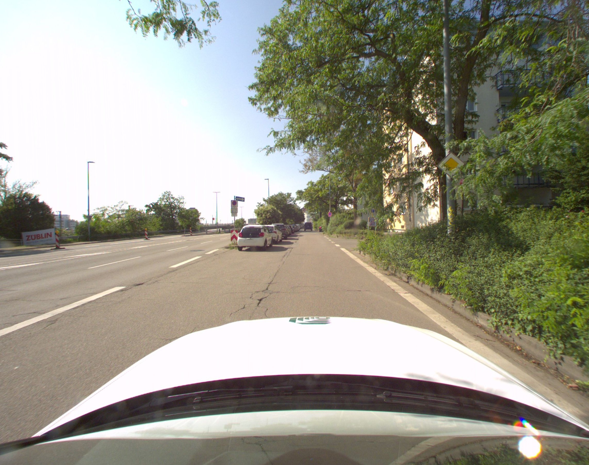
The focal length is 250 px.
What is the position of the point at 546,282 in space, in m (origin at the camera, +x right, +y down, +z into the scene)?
(2.86, 0.56, 2.75)

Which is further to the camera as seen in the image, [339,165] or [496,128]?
[339,165]

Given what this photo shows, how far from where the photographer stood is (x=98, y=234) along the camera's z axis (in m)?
35.7

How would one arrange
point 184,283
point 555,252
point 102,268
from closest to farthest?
point 555,252
point 184,283
point 102,268

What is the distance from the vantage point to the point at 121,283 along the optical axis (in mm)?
7024

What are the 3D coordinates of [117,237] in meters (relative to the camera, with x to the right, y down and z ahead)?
(-26.69, 0.74, 39.29)

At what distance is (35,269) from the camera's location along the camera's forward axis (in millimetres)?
9576

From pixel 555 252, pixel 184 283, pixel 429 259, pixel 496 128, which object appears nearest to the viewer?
pixel 496 128

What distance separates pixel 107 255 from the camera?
46.0ft

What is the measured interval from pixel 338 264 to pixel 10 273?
36.6ft

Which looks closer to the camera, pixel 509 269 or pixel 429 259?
pixel 509 269

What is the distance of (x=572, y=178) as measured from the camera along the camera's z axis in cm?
1536

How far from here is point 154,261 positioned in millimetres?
11080

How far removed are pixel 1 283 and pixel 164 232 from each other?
5218cm

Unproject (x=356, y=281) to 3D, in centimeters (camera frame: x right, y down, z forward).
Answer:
(162, 125, 651)

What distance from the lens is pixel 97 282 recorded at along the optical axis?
7240 millimetres

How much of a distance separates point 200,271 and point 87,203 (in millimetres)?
34520

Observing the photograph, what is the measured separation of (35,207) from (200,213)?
47902 millimetres

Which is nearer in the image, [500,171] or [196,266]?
[500,171]

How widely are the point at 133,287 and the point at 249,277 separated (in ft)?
9.27

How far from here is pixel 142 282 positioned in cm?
713

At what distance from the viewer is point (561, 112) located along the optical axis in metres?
2.34

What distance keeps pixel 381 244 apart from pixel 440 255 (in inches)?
173
